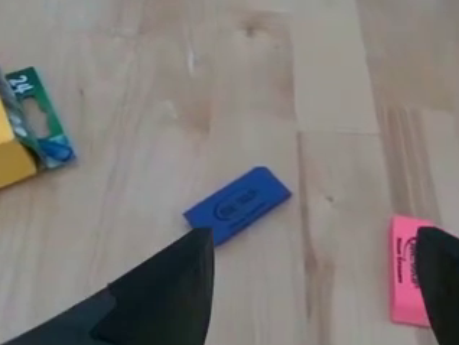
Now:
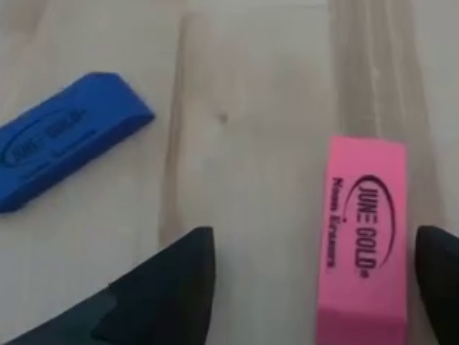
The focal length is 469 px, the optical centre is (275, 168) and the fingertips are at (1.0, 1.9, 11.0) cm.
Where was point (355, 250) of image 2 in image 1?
[411, 274]
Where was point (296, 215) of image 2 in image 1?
[376, 256]
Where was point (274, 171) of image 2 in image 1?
[362, 231]
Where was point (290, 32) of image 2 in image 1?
[360, 149]
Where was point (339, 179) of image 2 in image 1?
[400, 238]
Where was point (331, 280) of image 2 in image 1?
[401, 289]
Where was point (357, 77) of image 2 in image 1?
[399, 179]
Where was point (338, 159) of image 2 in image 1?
[398, 228]
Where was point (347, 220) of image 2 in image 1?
[405, 259]
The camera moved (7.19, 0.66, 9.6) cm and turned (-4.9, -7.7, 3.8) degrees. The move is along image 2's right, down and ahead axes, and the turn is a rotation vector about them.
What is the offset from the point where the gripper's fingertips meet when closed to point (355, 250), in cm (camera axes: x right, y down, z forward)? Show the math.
Match in image 1: (411, 274)
Lens distortion: small
Without the rotation = (411, 274) rotated by (4.9, 7.7, -3.8) degrees = (486, 225)
Shift in x = 486 - 355 = 131 px
Pixels from centre = 486 - 275 = 211 px
Depth = (focal length × move right - pixels from centre × move ahead) / shift = (469 × 7.19 - 211 × 9.6) / 131 = (3372.11 - 2025.6) / 131 = 1346.51 / 131 = 10.3 cm
Right of the camera = (x - centre x) × depth / focal length = (355 - 275) × 10.3 / 469 = 1.8 cm
Down from the camera = (y - centre y) × depth / focal length = (250 - 168) × 10.3 / 469 = 1.8 cm
Offset = (right, down, depth) - fingertips = (1.8, 1.8, 10.3) - (1.0, 1.9, 11.0) = (0.8, -0.1, -0.7) cm
Between the fingers? yes
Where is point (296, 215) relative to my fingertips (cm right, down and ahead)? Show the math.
Match in image 1: (376, 256)
Lens distortion: small
Without the rotation = (376, 256) rotated by (4.9, 7.7, -3.8) degrees = (447, 208)
Shift in x = 447 - 296 = 151 px
Pixels from centre = 447 - 275 = 172 px
Depth = (focal length × move right - pixels from centre × move ahead) / shift = (469 × 7.19 - 172 × 9.6) / 151 = (3372.11 - 1651.2) / 151 = 1720.91 / 151 = 11.4 cm
Right of the camera = (x - centre x) × depth / focal length = (296 - 275) × 11.4 / 469 = 0.5 cm
Down from the camera = (y - centre y) × depth / focal length = (215 - 168) × 11.4 / 469 = 1.1 cm
Offset = (right, down, depth) - fingertips = (0.5, 1.1, 11.4) - (1.0, 1.9, 11.0) = (-0.5, -0.8, 0.4) cm
Between the fingers? maybe
